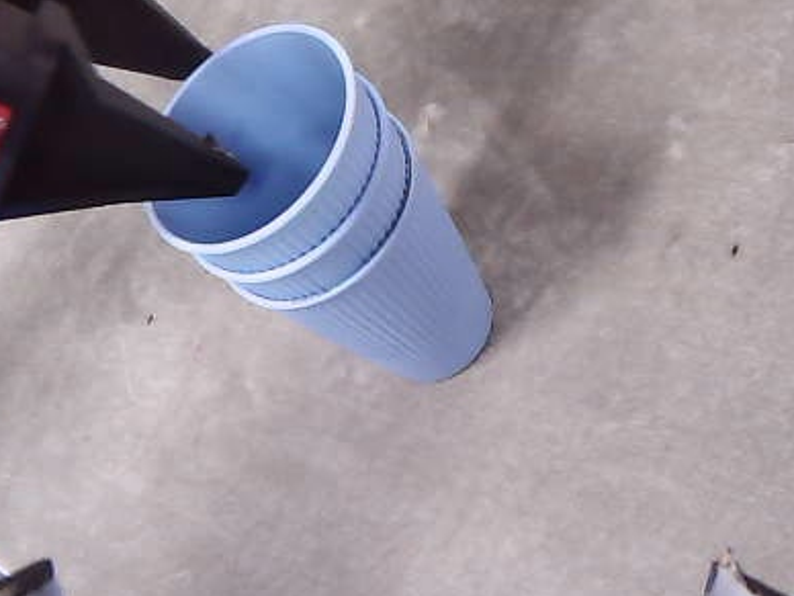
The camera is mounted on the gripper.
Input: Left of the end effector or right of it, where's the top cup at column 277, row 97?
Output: For the top cup at column 277, row 97, it's left.
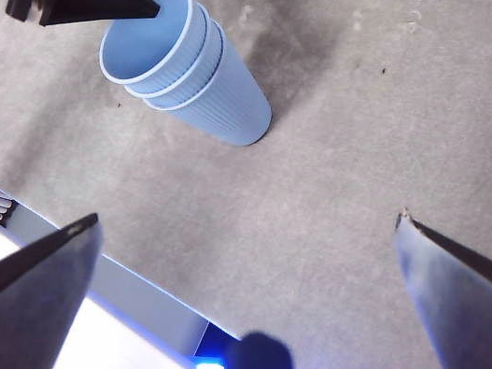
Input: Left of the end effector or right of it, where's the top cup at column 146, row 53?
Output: For the top cup at column 146, row 53, it's left.
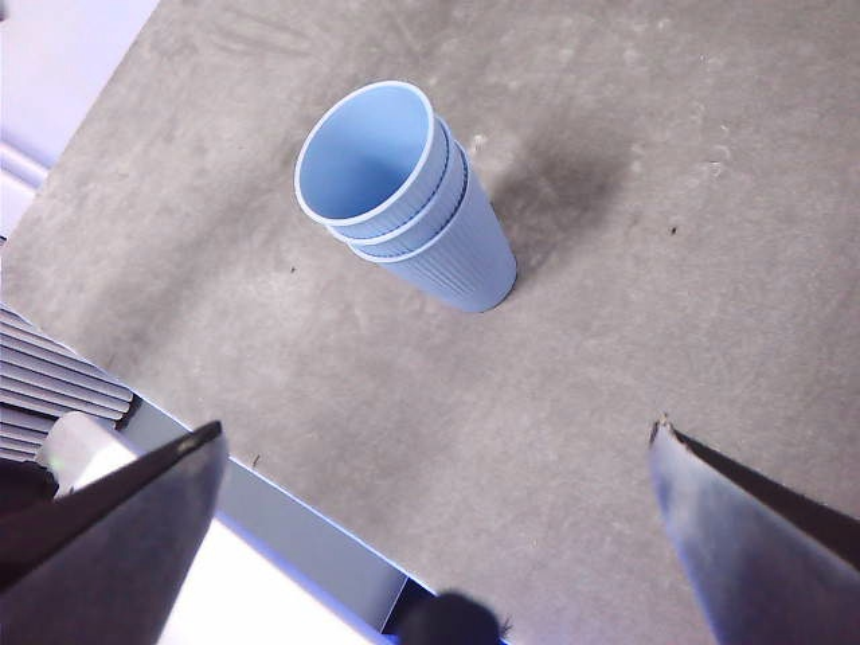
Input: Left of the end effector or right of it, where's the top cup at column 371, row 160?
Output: For the top cup at column 371, row 160, it's left.
